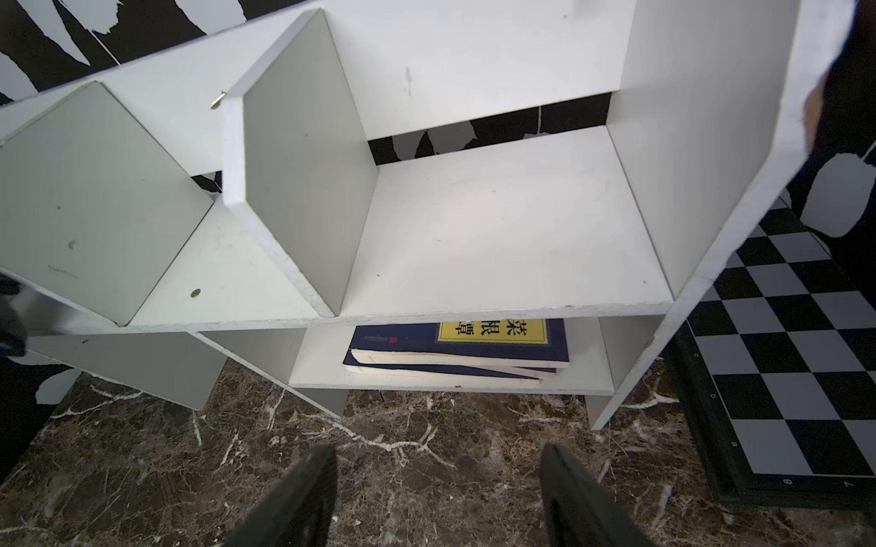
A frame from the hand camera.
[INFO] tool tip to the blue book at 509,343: 17.2 cm
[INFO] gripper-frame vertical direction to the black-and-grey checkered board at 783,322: down
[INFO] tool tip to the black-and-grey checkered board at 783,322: 42.1 cm
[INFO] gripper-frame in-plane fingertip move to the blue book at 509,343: right by 5.7 cm / down by 7.0 cm
